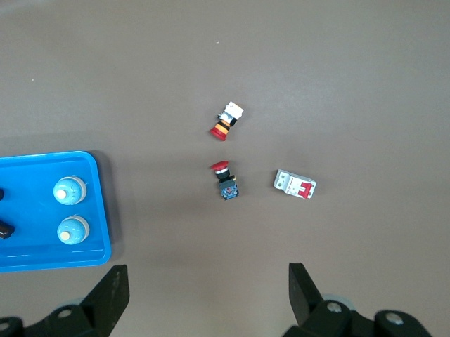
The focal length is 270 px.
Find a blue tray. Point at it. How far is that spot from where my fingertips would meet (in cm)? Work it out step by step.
Where the fingertips would meet: at (208, 268), depth ≈ 16.4 cm
Blue tray: at (30, 208), depth ≈ 62.8 cm
Ahead = object depth − fingertip depth = 62.8 − 16.4 = 46.4 cm
Right of the fingertips ≈ -44.6 cm
Down from the fingertips ≈ 3.2 cm
Straight-line distance = √(ahead² + right² + down²) = √(46.4² + (-44.6)² + 3.2²) = 64.4 cm
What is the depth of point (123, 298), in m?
0.142
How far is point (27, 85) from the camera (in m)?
0.584
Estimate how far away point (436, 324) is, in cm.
63.5
